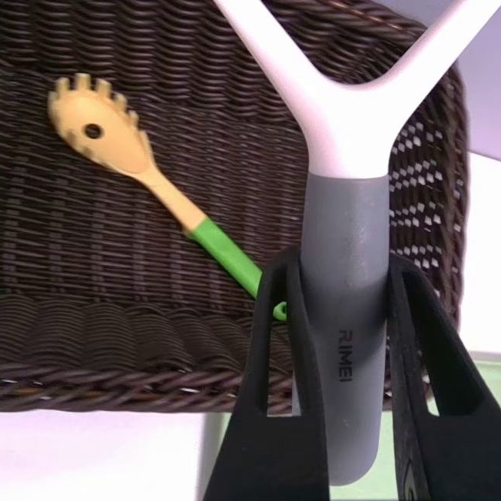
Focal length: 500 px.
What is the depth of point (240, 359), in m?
0.237
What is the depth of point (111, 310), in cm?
26.5
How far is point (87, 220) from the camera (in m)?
0.274
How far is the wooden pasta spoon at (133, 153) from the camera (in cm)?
27.5
